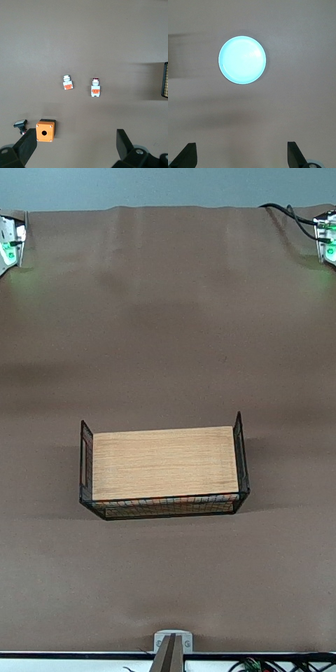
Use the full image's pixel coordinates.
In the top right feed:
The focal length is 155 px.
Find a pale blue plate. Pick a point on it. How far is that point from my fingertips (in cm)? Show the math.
Where the fingertips would meet: at (242, 145), depth ≈ 16.4 cm
Pale blue plate: at (241, 60), depth ≈ 61.2 cm
Forward = object depth − fingertip depth = 61.2 − 16.4 = 44.8 cm
Right of the fingertips ≈ -3.0 cm
Down from the fingertips ≈ -17.4 cm
Total distance = √(forward² + right² + down²) = √(44.8² + (-3.0)² + (-17.4)²) = 48.2 cm
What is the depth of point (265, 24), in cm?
59.3
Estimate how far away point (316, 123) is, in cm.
64.8
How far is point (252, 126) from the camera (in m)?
0.65
